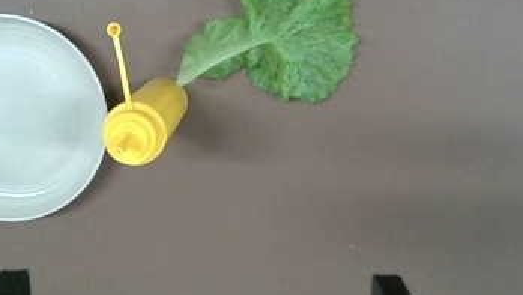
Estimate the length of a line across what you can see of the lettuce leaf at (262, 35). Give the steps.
Physical span ≈ 14.0 cm
Edge pixels: (204, 28), (353, 47)
Span in pixels = √((353 − 204)² + (47 − 28)²) = 150 px
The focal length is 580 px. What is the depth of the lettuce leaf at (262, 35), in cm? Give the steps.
Distance from the camera = focal length × physical span / span in pixels = 580 × 14.0 / 150 = 54.1 cm
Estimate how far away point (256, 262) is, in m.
0.587
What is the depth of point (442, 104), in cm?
56.2
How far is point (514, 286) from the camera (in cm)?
58.5
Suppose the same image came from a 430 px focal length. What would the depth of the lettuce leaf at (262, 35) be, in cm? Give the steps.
Distance from the camera = focal length × physical span / span in pixels = 430 × 14.0 / 150 = 40.1 cm
